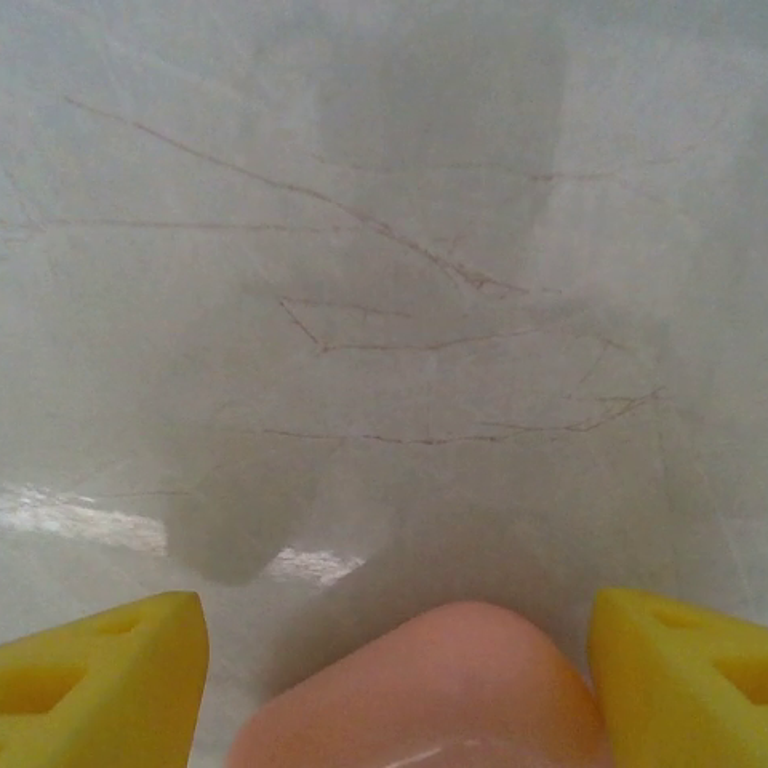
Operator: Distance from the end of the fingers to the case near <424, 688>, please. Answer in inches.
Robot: 0.5 inches.
